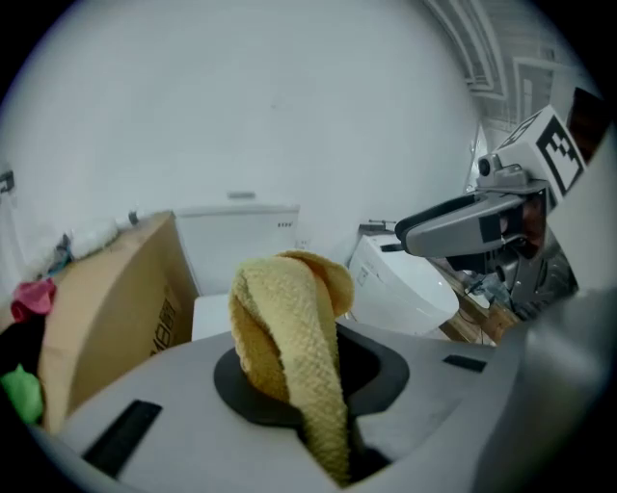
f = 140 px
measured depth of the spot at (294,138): 51.9 centimeters
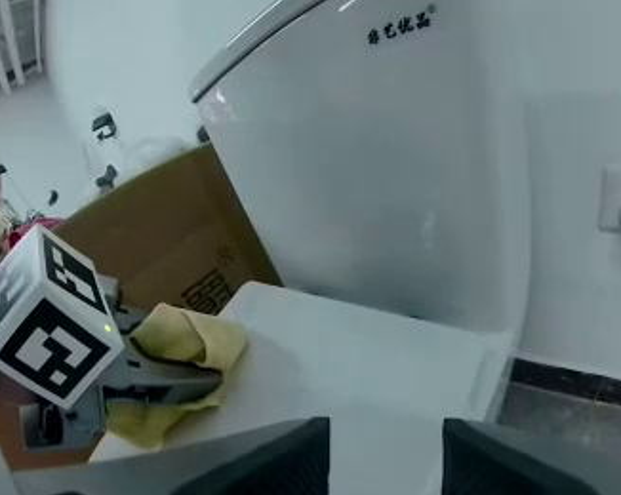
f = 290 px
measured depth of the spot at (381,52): 17.5 centimeters
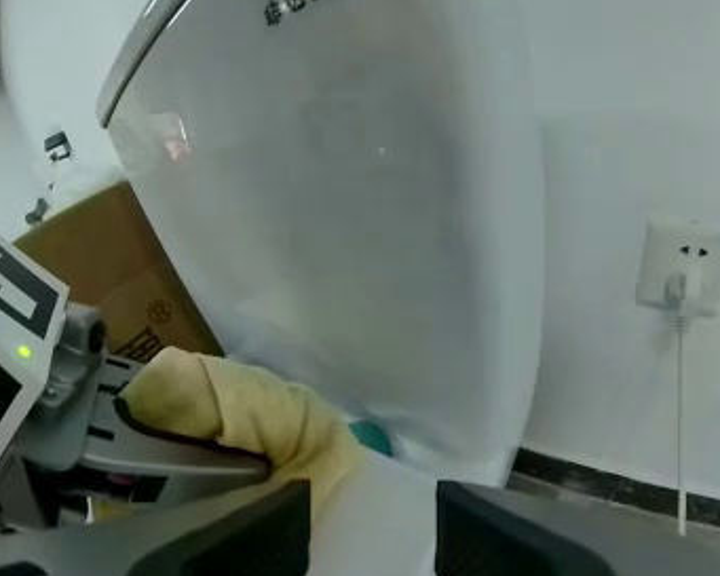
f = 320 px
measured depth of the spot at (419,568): 11.6 centimeters
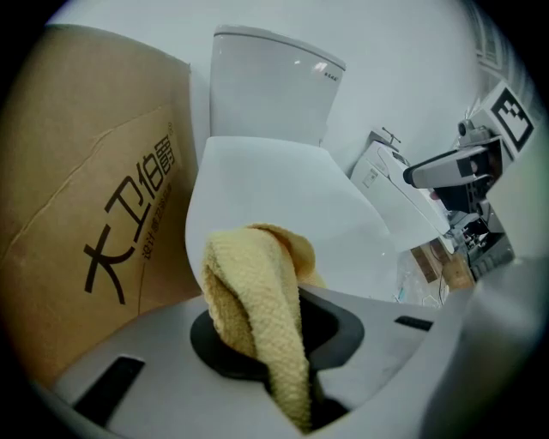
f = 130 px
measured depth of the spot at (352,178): 79.3 centimeters
